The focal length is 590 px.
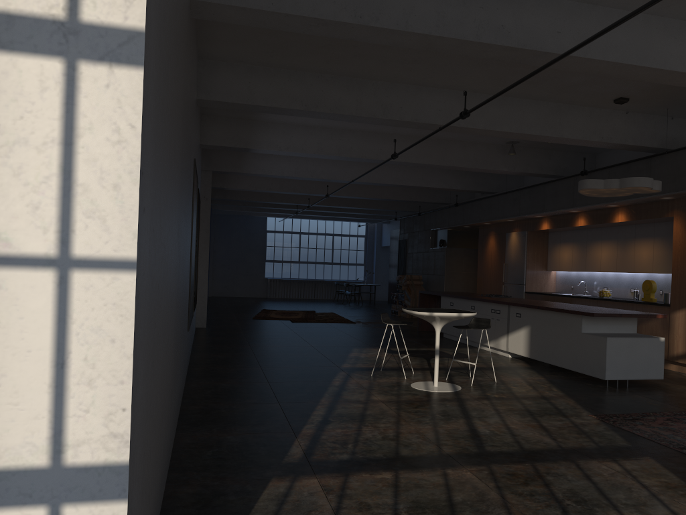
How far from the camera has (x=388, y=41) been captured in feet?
17.5

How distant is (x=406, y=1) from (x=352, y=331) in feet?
30.1

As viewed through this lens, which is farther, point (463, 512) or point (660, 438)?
point (660, 438)

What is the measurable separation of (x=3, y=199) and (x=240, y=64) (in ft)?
20.7

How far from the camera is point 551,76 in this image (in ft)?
24.8

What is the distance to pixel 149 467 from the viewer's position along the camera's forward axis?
2533mm

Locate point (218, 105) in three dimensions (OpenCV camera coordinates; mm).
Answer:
(-1948, -2134, 7686)

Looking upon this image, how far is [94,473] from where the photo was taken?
1797mm

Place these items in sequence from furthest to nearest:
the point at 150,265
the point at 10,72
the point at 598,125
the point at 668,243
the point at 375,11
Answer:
the point at 668,243
the point at 598,125
the point at 375,11
the point at 150,265
the point at 10,72

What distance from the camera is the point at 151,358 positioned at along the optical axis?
244 cm

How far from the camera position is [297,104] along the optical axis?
7.72 m

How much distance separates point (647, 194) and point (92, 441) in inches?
366

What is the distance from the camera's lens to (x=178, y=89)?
361 centimetres

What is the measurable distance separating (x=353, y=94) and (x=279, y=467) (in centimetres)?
529

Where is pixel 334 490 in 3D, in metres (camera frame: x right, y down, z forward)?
(-0.21, 1.41, 3.80)

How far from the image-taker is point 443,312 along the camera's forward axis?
6.96 metres

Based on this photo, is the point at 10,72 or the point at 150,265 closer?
the point at 10,72

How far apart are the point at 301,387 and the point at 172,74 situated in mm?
4597

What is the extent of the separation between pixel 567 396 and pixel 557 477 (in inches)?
119

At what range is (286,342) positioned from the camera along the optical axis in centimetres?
1112

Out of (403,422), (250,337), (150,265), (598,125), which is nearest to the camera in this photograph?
(150,265)

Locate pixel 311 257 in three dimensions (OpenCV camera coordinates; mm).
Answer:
(-2568, -575, 26997)

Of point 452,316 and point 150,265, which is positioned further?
point 452,316
